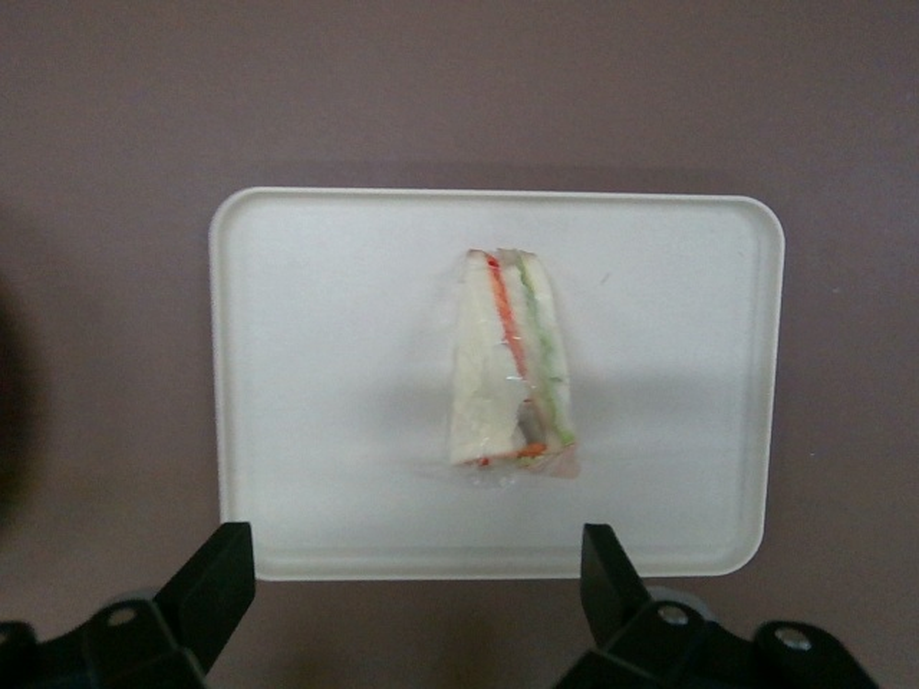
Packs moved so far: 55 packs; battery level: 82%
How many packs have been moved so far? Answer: So far, 55 packs have been moved.
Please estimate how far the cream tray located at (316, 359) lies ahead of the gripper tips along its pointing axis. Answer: Approximately 8.6 inches.
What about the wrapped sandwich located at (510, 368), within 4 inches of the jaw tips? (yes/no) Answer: No.
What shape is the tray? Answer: Rectangle with rounded corners
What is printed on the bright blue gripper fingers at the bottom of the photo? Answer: The gripper fingers are black, not bright blue, and no printing is visible on them.
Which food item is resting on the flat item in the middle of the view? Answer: Sandwich
